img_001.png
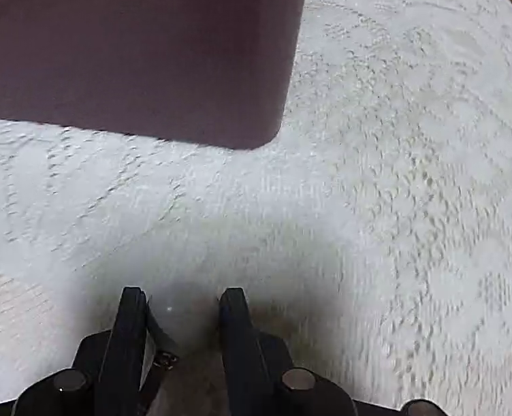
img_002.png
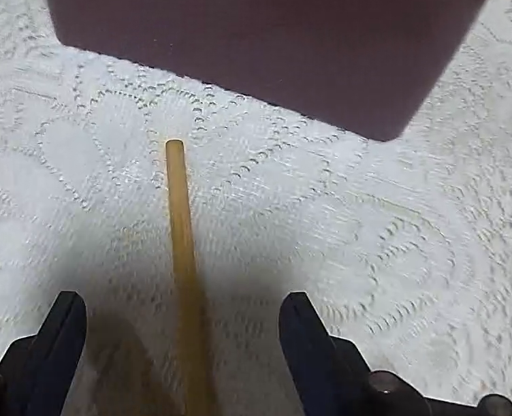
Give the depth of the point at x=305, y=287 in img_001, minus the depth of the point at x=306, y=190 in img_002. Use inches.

-0.8 inches

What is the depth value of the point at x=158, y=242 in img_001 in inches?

about 5.6 inches

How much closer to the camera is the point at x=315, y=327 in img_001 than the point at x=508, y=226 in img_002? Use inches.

1.5 inches

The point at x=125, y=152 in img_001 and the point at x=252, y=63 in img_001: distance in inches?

about 2.6 inches

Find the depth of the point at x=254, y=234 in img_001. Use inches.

about 5.8 inches

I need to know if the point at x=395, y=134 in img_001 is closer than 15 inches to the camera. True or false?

true

